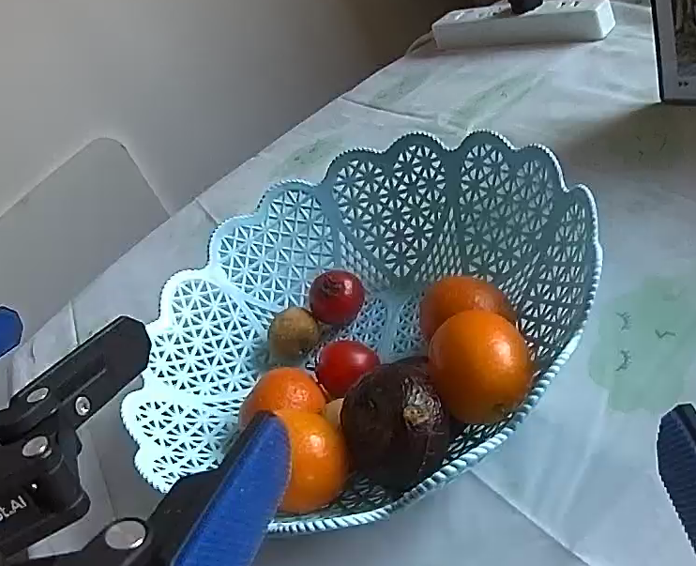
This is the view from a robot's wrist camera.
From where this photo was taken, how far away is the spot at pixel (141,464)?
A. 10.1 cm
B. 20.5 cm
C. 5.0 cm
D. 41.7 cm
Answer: B. 20.5 cm
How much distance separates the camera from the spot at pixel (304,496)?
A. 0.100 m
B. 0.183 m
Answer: B. 0.183 m
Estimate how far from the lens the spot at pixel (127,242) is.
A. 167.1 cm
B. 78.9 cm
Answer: B. 78.9 cm
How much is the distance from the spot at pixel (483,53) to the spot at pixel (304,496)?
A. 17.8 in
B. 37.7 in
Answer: A. 17.8 in
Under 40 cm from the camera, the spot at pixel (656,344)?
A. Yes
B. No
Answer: A. Yes
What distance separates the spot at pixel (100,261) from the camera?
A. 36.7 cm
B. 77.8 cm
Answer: B. 77.8 cm
